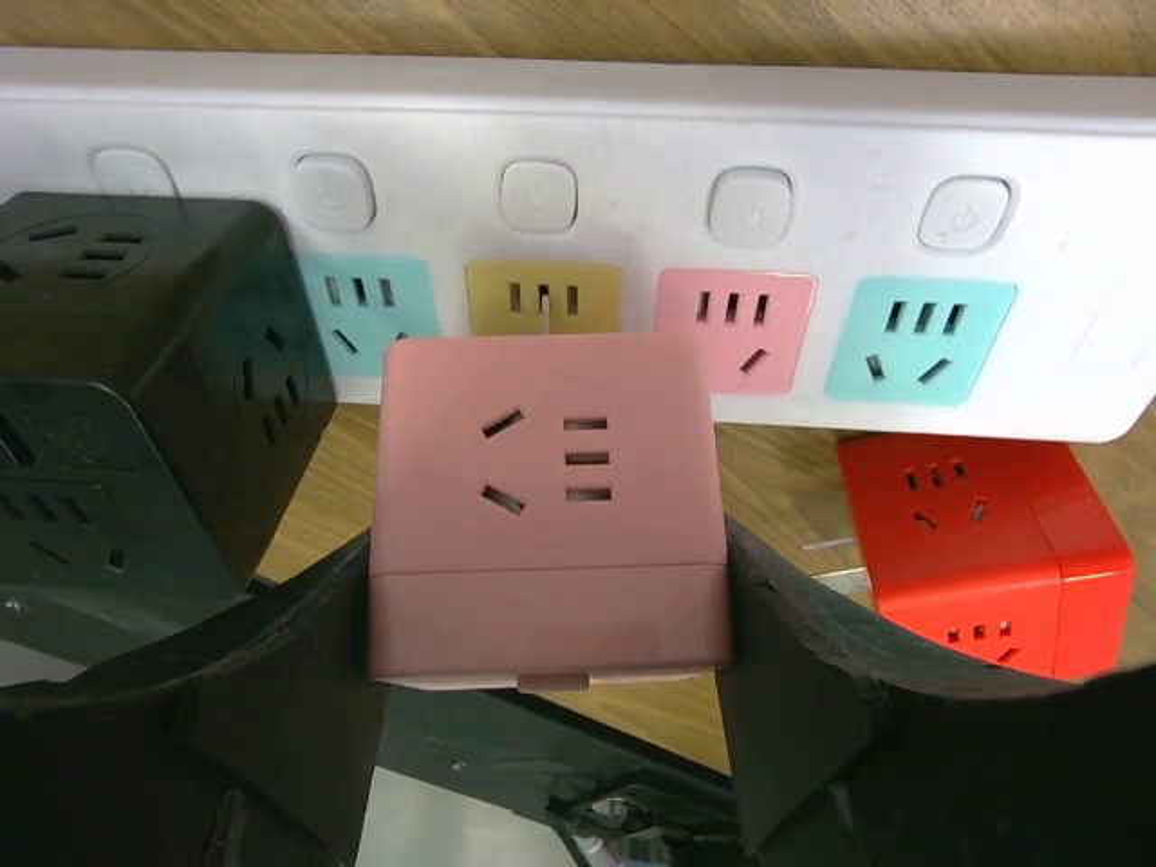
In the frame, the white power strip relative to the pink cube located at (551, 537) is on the right.
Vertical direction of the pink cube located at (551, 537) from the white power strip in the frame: down
